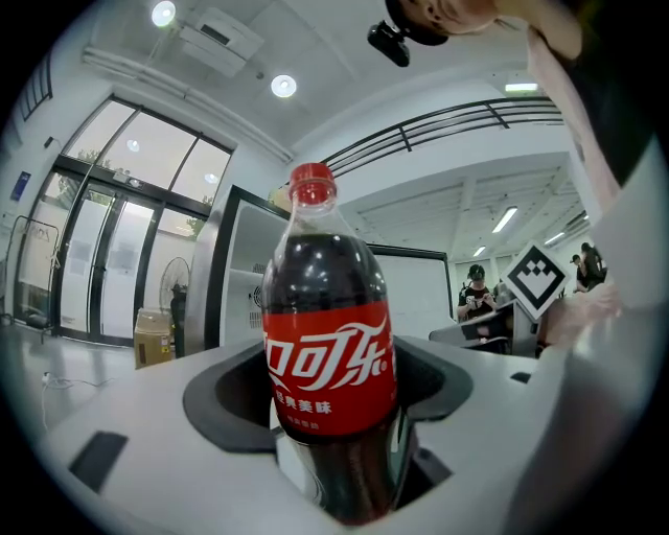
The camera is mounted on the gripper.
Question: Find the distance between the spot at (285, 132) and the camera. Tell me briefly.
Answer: About 3.40 metres.

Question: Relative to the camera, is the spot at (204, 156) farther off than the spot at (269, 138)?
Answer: no

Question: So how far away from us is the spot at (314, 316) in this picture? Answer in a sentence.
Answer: That's 0.07 metres.

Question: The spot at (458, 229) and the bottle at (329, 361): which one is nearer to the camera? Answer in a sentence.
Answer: Pretty sure it's the bottle at (329, 361).

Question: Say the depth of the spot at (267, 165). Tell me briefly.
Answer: Estimated at 3.64 metres.

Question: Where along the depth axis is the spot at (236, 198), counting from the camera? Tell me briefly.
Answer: About 0.25 metres from the camera.

